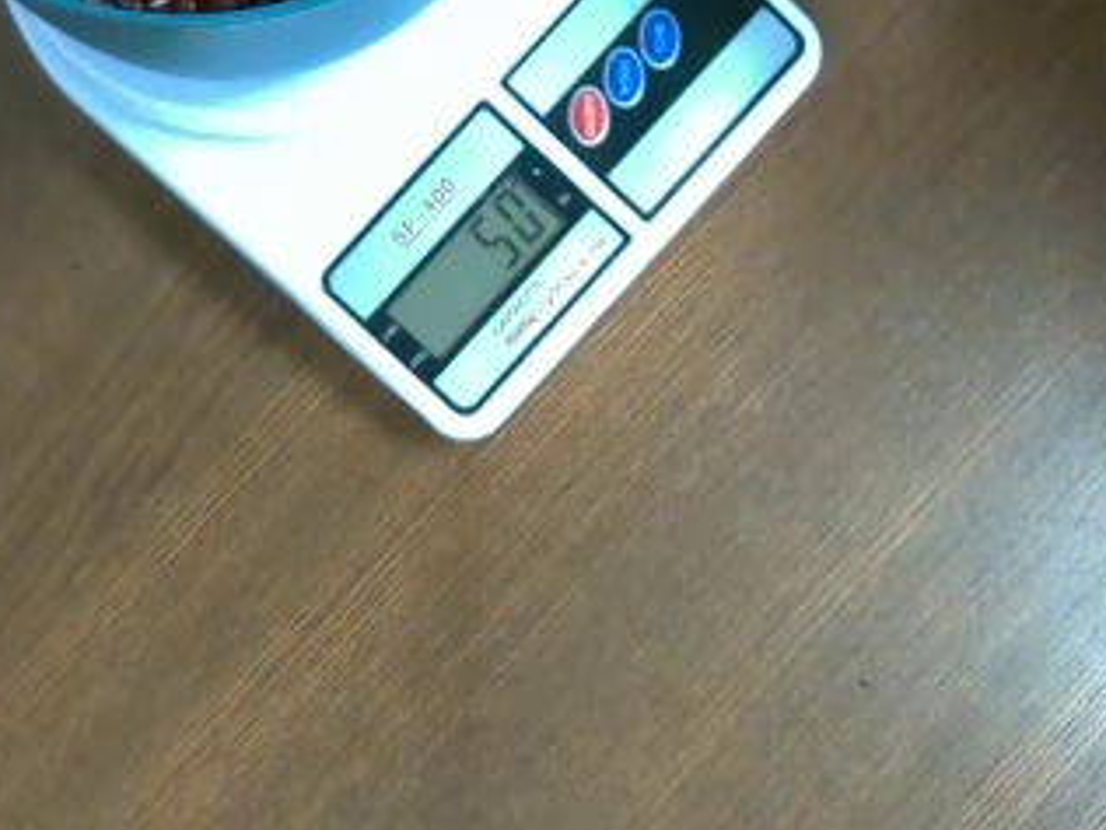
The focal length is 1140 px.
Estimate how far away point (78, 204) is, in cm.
33.3
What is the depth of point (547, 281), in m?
0.310
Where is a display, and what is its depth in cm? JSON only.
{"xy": [509, 232], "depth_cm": 30.9}
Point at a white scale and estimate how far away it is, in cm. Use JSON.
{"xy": [453, 180], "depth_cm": 30.8}
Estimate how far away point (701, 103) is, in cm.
31.1
